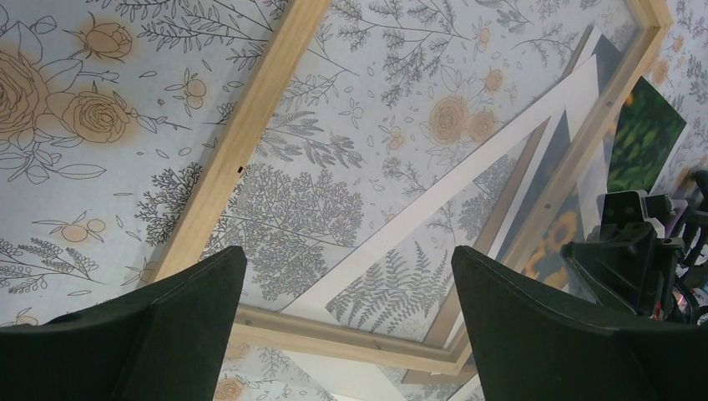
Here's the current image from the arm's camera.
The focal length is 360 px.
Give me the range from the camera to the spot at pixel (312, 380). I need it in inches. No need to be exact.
Approximately 13 in
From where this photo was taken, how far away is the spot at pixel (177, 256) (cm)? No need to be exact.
Approximately 22 cm
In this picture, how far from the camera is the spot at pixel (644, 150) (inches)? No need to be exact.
Approximately 18 in
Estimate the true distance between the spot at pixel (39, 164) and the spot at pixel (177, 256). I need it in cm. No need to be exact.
Approximately 8 cm
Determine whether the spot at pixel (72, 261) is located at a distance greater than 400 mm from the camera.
No
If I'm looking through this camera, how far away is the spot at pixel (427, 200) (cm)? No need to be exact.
Approximately 31 cm
